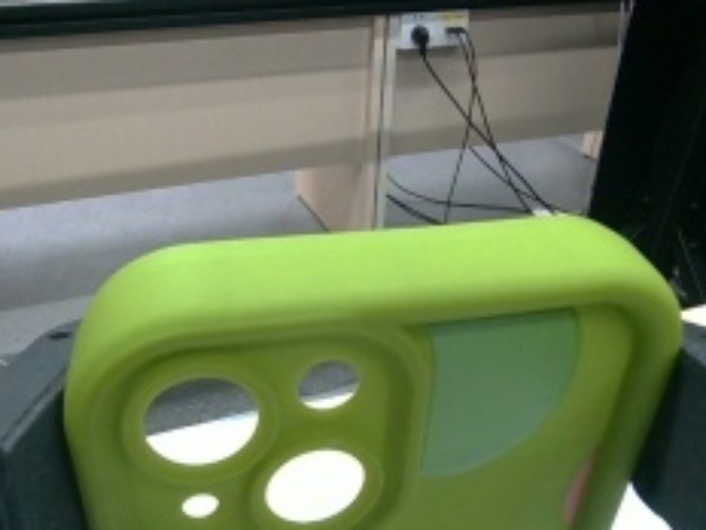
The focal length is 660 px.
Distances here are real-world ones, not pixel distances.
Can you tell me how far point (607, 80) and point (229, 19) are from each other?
1.27 m

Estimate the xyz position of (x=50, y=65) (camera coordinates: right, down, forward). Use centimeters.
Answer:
(-61.9, -40.6, 133.8)

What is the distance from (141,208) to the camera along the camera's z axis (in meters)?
2.21

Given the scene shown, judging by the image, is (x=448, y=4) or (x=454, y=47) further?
(x=454, y=47)

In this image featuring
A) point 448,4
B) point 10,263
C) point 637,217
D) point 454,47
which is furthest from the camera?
point 10,263

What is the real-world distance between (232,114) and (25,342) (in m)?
0.74

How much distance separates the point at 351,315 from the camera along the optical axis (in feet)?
0.24

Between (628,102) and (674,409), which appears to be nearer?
(674,409)

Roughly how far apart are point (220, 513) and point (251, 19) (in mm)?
981

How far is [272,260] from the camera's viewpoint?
77 millimetres

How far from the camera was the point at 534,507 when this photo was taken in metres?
0.09

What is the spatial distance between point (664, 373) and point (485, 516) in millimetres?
31

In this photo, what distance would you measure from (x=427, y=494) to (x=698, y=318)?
1.746 feet

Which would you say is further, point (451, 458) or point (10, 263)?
point (10, 263)

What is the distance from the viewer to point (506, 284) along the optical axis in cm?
7.6

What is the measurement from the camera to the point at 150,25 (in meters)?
0.94

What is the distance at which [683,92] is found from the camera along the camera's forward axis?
1.33 m

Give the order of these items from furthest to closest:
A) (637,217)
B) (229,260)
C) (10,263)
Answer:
1. (10,263)
2. (637,217)
3. (229,260)

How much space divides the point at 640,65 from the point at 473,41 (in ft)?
1.57

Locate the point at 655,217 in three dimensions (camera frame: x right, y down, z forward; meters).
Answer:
(0.640, -0.097, 1.443)

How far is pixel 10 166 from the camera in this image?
4.578ft

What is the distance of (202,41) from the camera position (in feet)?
4.74

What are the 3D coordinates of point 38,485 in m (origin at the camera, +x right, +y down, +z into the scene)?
(-0.035, 0.024, 0.070)
